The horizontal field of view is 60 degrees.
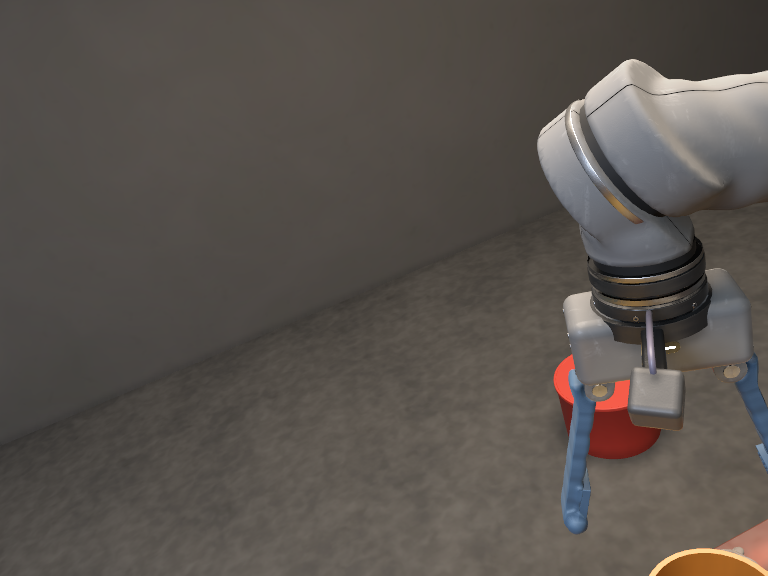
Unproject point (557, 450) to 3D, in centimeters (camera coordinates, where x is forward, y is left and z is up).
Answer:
(179.4, -46.9, -43.9)

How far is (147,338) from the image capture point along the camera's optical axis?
8.691 ft

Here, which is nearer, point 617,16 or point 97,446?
point 97,446

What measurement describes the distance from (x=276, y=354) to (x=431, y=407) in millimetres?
801

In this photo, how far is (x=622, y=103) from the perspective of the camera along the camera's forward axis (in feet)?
1.047

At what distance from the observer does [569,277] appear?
2.531 m

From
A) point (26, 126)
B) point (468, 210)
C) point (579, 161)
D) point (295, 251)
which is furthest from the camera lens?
point (468, 210)

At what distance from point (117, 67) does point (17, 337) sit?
1069mm

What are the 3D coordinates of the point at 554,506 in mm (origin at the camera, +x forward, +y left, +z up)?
(1639, -421, -540)

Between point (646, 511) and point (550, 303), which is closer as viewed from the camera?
point (646, 511)

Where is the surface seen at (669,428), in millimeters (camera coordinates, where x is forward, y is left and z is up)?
(321, -138, -68)

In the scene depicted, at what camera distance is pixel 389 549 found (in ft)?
5.460

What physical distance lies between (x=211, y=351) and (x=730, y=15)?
8.907ft

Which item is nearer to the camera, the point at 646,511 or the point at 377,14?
the point at 646,511

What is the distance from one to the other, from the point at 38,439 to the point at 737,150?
279.2 cm

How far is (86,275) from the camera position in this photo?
2480 millimetres

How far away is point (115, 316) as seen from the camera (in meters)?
2.574

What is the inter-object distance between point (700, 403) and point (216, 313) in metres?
1.799

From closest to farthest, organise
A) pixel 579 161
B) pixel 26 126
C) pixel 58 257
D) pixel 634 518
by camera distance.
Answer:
pixel 579 161 < pixel 634 518 < pixel 26 126 < pixel 58 257

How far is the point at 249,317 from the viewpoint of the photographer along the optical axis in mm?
2758

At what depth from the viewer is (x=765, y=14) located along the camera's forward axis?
3.023 m

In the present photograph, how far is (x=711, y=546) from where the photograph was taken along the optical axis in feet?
4.708

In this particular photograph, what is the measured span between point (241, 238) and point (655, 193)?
2.403m
